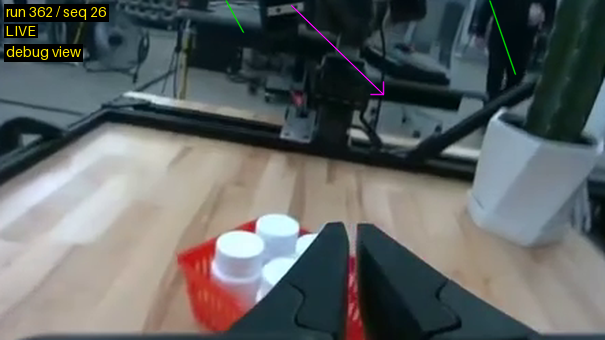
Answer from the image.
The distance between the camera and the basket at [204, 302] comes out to 32.4 centimetres.
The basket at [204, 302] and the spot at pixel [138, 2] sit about 454.5 centimetres from each other.
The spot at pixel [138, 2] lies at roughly 425.5 centimetres from the camera.
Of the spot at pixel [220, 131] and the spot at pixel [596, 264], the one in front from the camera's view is the spot at pixel [596, 264].
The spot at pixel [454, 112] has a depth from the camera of 113.7 centimetres.
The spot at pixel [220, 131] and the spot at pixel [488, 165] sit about 40.7 centimetres from each other.
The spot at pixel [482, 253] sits 51.7 centimetres from the camera.
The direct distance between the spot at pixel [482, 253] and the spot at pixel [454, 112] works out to 69.2 centimetres.
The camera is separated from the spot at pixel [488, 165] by 56.4 centimetres.
